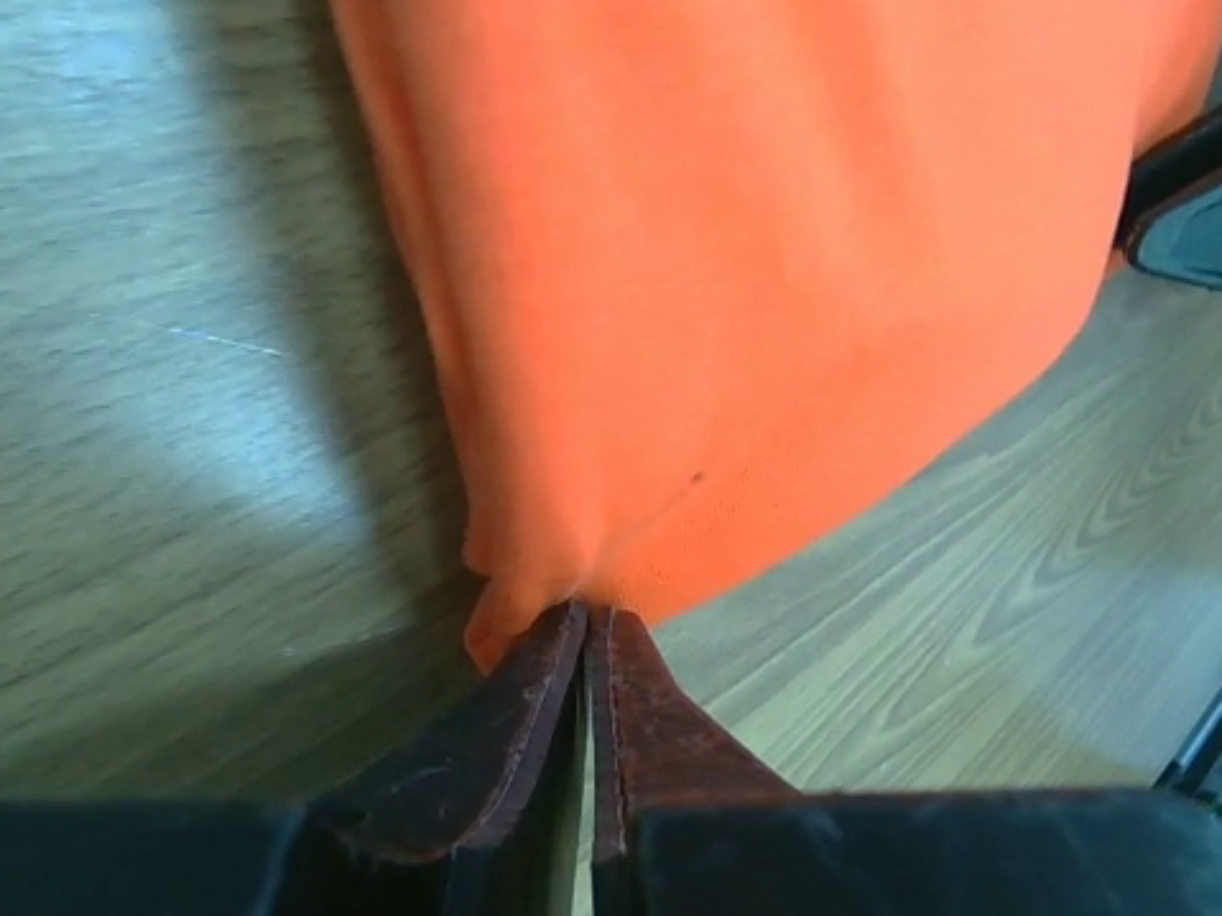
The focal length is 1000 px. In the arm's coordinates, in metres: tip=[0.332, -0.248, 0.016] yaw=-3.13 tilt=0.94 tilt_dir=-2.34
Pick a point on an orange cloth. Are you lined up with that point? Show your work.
Orange cloth: at (753, 169)
Going straight down, the gripper lands at: (560, 614)
Gap right in the picture ≈ 0.029 m
Gap up in the picture ≈ 0.066 m
Picture right, in the arm's axes = (cos(yaw), sin(yaw)) = (cos(-3.13), sin(-3.13)) = (-1.000, -0.012)
Picture up, in the arm's axes = (-sin(yaw), cos(yaw)) = (0.012, -1.000)
Move = gap right × picture right + gap up × picture up = 0.029 × (-1.000, -0.012) + 0.066 × (0.012, -1.000) = (-0.028, -0.066) m
Target = tip + move = (0.332, -0.248) + (-0.028, -0.066) = (0.304, -0.314) m
Length of the move = √((-0.028)² + (-0.066)²) = 0.072 m
Lined up (within 0.02 m)? 0.072 ≥ 0.02, so no
